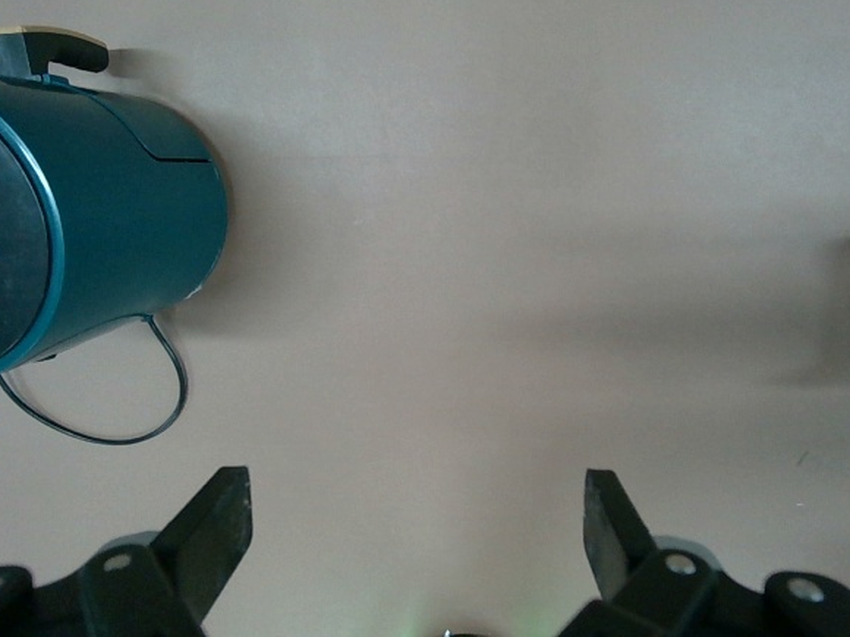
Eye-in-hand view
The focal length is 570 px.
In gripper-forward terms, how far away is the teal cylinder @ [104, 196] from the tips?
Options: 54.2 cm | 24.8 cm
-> 24.8 cm
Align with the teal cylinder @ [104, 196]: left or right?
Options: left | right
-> left
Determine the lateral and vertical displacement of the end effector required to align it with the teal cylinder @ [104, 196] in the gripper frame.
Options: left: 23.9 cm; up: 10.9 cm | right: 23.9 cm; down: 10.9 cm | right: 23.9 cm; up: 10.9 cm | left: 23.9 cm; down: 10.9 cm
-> left: 23.9 cm; up: 10.9 cm
